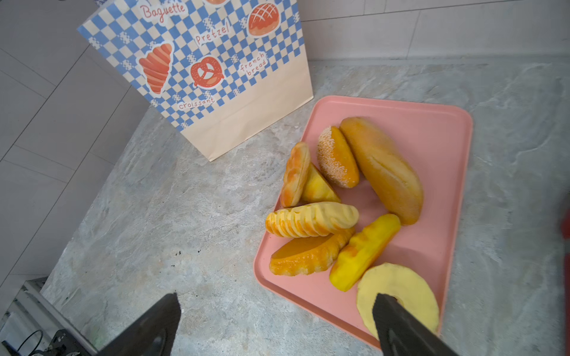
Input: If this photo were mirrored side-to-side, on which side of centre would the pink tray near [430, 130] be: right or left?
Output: Left.
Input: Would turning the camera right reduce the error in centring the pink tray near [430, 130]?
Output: Yes.
